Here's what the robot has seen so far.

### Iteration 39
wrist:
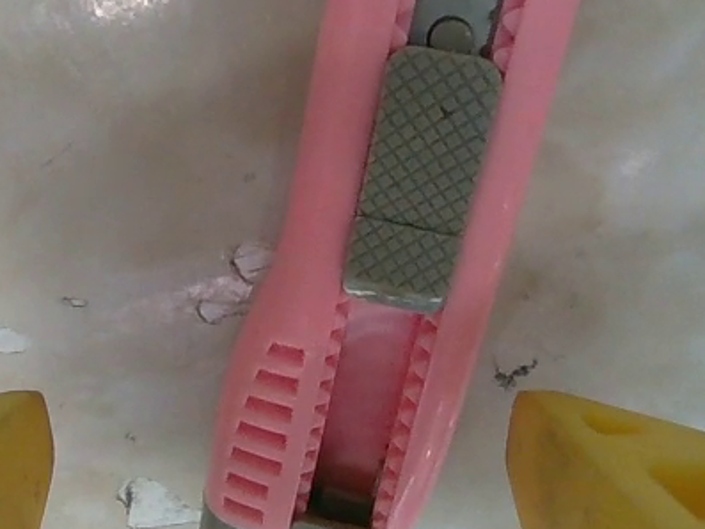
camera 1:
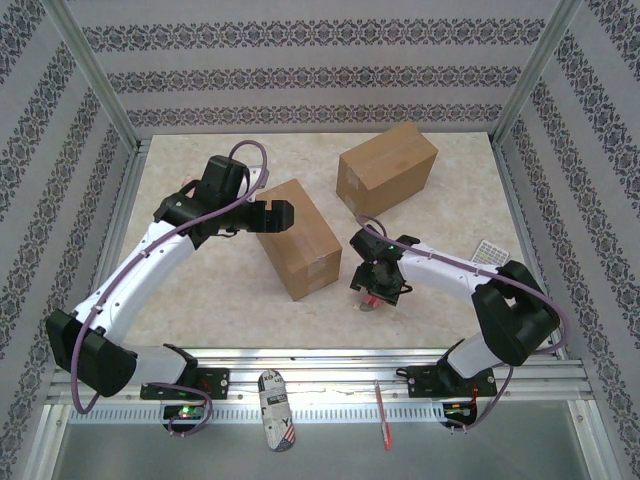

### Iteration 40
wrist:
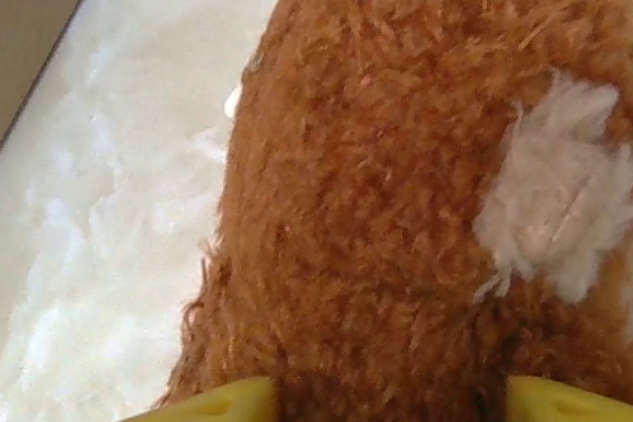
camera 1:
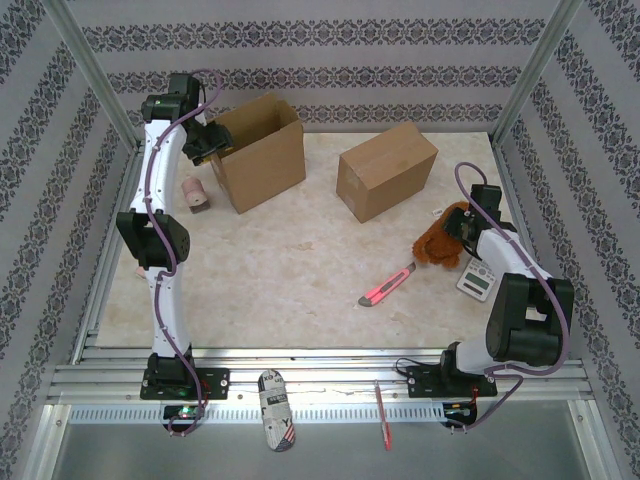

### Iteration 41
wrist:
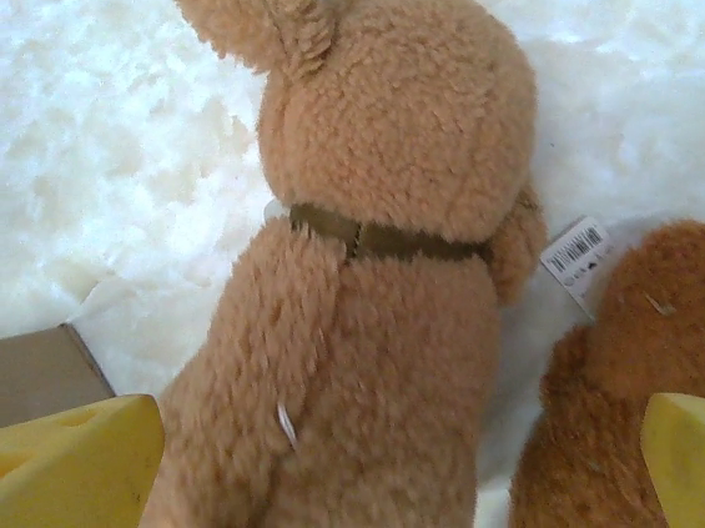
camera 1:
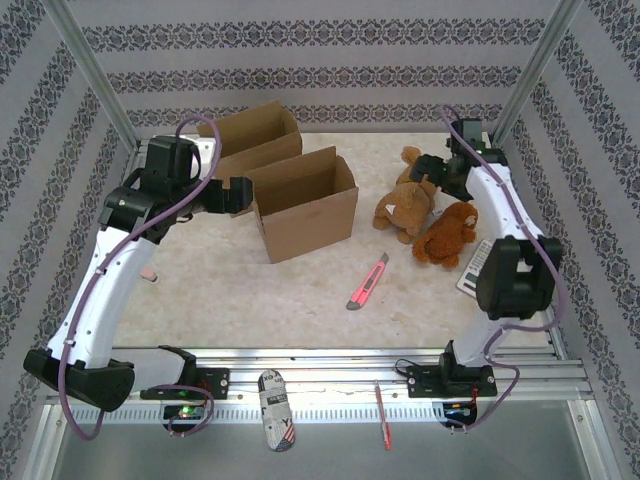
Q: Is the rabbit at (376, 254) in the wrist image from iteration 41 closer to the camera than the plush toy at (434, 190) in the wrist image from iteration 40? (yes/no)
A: No.
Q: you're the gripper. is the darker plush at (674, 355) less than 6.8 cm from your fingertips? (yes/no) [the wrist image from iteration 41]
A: No.
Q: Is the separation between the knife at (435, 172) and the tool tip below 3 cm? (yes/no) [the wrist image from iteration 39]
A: No.
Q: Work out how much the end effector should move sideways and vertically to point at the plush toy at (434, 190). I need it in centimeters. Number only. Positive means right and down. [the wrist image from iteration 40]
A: 0.6, -3.3
